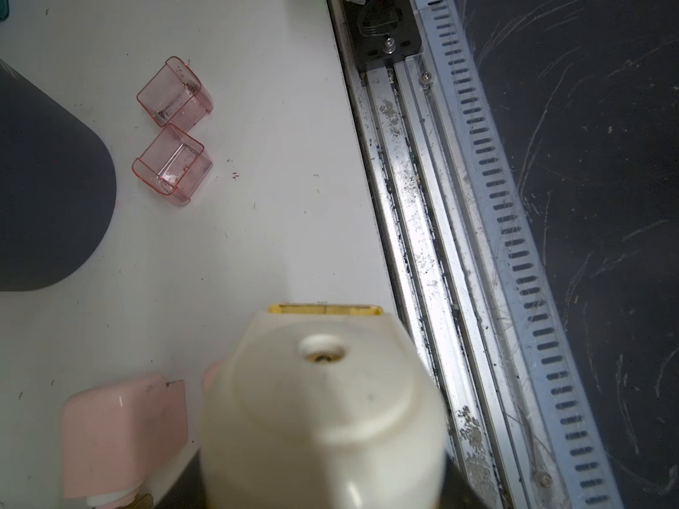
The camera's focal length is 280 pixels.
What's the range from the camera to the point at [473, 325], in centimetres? 26.4
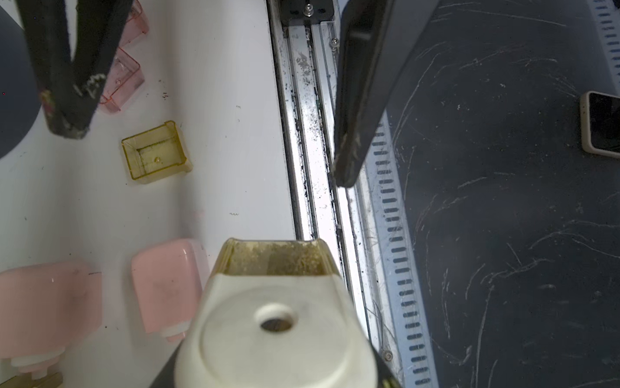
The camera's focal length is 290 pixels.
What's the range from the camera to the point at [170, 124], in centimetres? 29.7
